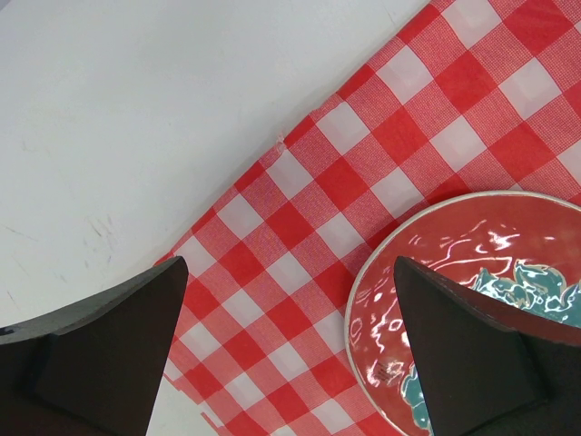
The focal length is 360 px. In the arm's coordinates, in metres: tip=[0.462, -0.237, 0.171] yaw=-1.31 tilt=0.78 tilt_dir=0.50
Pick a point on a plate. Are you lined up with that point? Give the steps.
Plate: at (509, 244)
Where the gripper would land if lowered straight down: (332, 221)
Error right in the image ≈ 0.131 m
Error up in the image ≈ -0.012 m
Image right, in the arm's axes = (cos(yaw), sin(yaw)) = (cos(-1.31), sin(-1.31)) = (0.258, -0.966)
Image up, in the arm's axes = (-sin(yaw), cos(yaw)) = (0.966, 0.258)
Move = error right * image right + error up * image up = 0.131 * (0.258, -0.966) + (-0.012) * (0.966, 0.258) = (0.022, -0.130) m
Goal = tip + move = (0.462, -0.237) + (0.022, -0.130) = (0.484, -0.367) m
Distance to move = sqrt(0.022^2 + (-0.130)^2) = 0.132 m
Lined up (within 0.02 m)? 0.132 >= 0.02, so no
